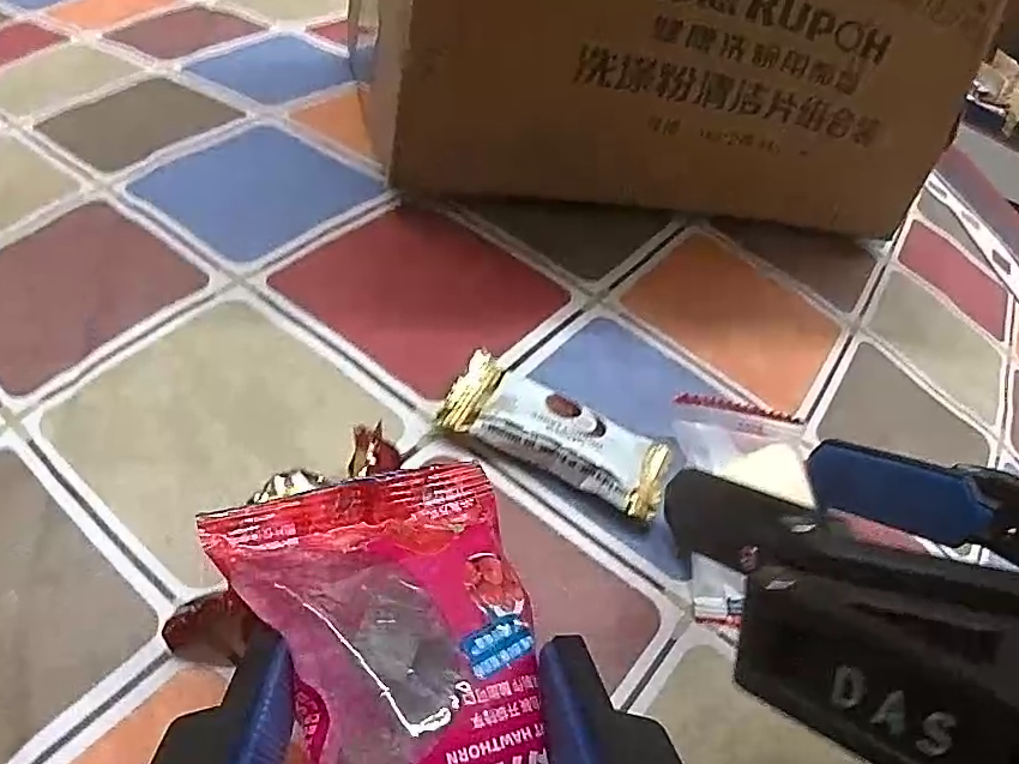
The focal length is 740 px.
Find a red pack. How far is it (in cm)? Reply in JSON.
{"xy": [387, 584], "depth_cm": 12.1}
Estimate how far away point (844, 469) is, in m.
0.173
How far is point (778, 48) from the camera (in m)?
0.193
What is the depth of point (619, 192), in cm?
23.9
